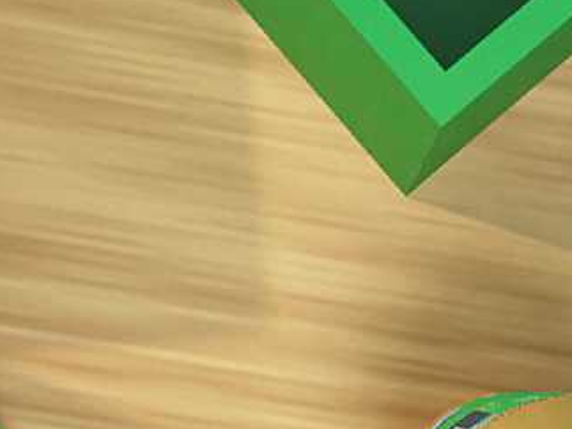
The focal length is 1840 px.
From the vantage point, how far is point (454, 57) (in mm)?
433

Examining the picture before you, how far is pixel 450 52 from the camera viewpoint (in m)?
0.433

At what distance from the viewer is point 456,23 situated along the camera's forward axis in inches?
17.06

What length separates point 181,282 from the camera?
43.2 cm

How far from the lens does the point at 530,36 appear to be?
315mm

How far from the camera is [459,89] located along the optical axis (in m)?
0.314

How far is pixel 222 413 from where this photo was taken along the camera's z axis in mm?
429
